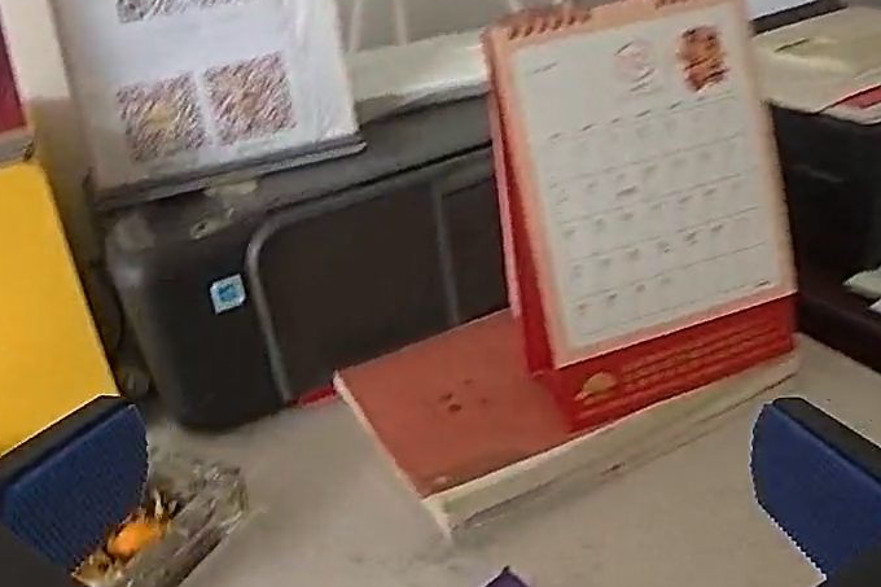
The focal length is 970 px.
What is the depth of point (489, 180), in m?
0.694
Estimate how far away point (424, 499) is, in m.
0.536
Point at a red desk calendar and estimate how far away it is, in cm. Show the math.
Position in the image: (634, 136)
Endpoints: (606, 4), (671, 395)
Apparent span = sqrt((671 - 606)^2 + (395 - 4)^2) = 396 px
Actual span: about 24.4 cm
Distance from the camera = focal length * actual span / apparent span = 970 * 24.4 / 396 = 59.8 cm
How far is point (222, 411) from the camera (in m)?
0.672
